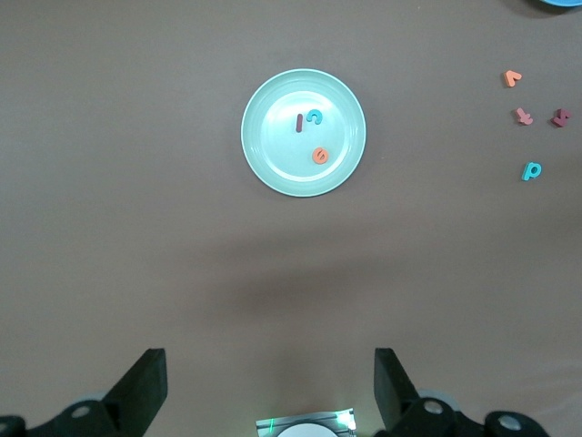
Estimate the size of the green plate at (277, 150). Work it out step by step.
Actual size ≈ 19.6 cm
Opposite edges: (303, 69), (303, 196)
Apparent size = 196 − 69 = 127 px
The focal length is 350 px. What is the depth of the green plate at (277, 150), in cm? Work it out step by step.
Distance from the camera = focal length × actual size / apparent size = 350 × 19.6 / 127 = 54.0 cm
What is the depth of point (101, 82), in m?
0.558
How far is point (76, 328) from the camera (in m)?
0.646
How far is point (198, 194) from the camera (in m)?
0.598
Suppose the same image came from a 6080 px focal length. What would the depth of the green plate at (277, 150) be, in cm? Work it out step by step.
Distance from the camera = focal length × actual size / apparent size = 6080 × 19.6 / 127 = 938.3 cm
